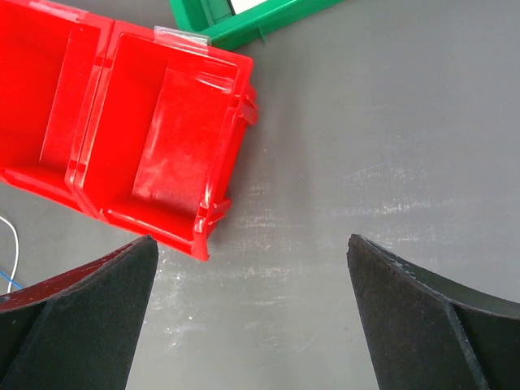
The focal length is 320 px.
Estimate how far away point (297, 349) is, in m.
0.326
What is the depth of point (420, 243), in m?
0.298
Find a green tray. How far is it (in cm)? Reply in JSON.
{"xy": [210, 18], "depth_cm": 30.8}
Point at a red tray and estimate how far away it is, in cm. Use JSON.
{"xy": [134, 149], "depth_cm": 32.1}
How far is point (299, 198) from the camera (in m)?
0.315
